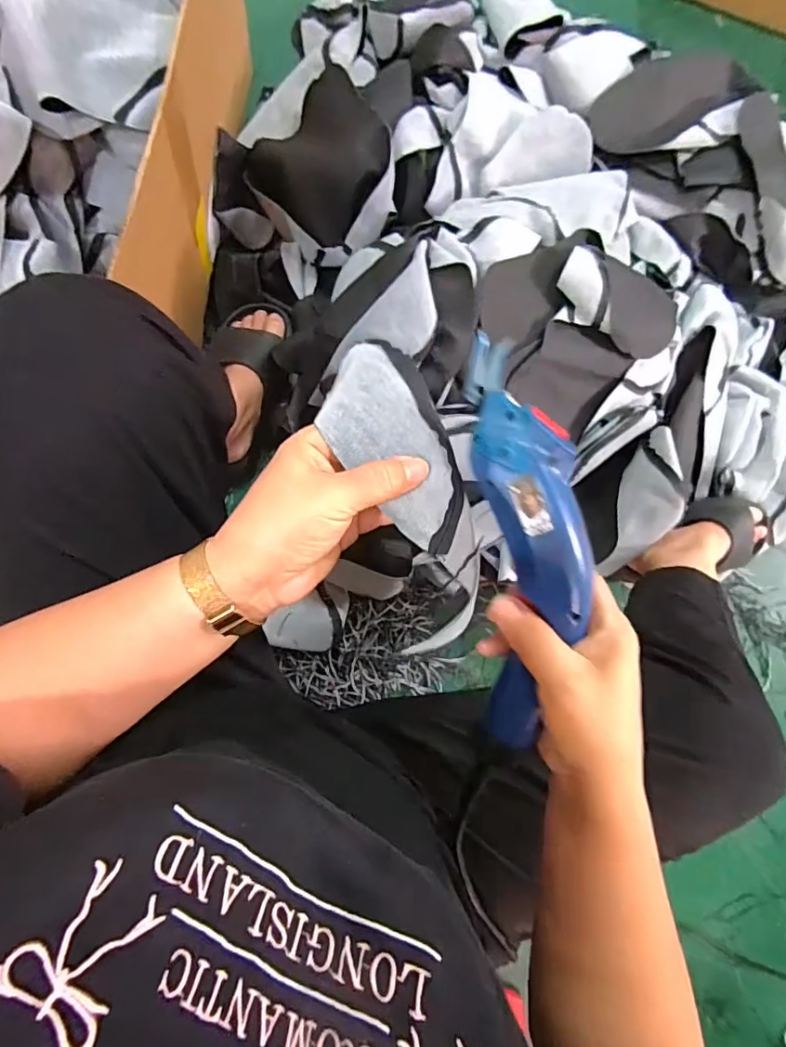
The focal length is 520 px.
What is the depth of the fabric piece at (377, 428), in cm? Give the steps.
Edge pixels: (341, 360), (454, 536)
True size ≈ 12.2 cm
Size in the image = √((454 - 341)² + (536 - 360)²) = 209 px
Depth = focal length × true size / size in the image = 520 × 12.2 / 209 = 30.4 cm
